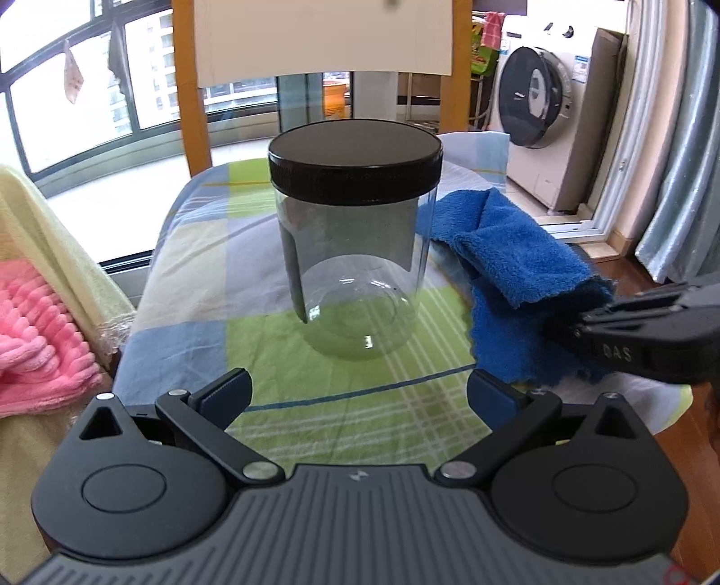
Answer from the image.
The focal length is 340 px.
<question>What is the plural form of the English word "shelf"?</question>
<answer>The plural form of "shelf" is "shelves".</answer>
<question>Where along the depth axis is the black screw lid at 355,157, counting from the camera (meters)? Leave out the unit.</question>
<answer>0.133</answer>
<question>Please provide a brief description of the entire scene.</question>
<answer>A clear jar with a black lid stands on a surface covered with a checked cloth, with a rumpled blue towel beside it. A pink fluffy fabric lies to the left, and black robotic grippers appear in the foreground and on the right. Behind them are large windows and a white front-loading washing machine.</answer>
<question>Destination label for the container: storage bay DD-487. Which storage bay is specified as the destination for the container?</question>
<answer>Storage bay DD-487.</answer>
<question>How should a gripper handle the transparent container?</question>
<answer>It should hold the container evenly by its sides with gentle pressure, since the clear wall could slip or crack.</answer>
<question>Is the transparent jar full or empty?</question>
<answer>The transparent jar appears to be empty.</answer>
